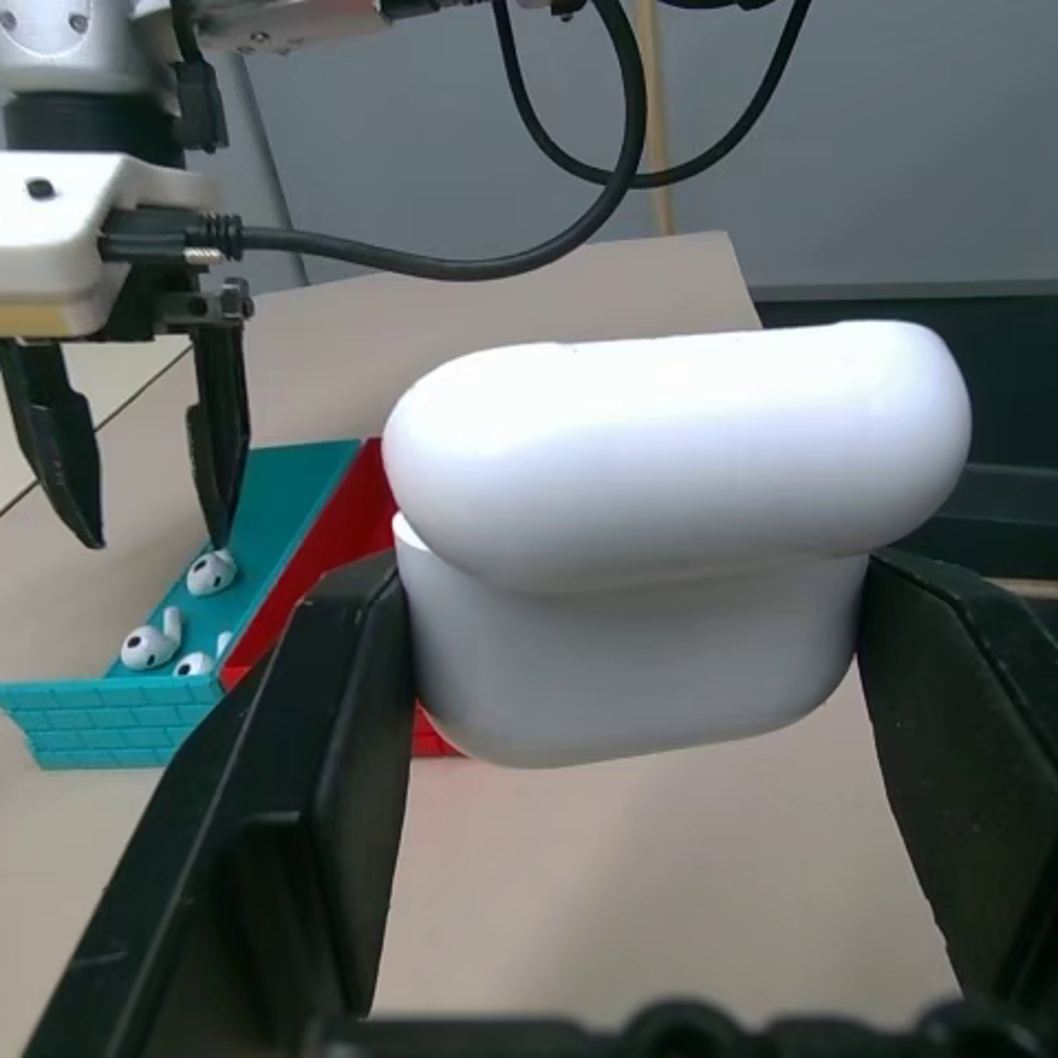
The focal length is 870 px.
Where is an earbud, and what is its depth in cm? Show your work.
Position in the image: (146, 649)
Edges: (122, 664), (181, 625)
Span in pixels = √((181 − 122)² + (664 − 625)²) = 71 px
True span ≈ 2.3 cm
Depth = focal length × true span ÷ span in pixels = 870 × 2.3 ÷ 71 = 28.2 cm
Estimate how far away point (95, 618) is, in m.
0.334
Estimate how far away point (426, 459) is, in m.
0.068
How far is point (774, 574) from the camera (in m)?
0.084
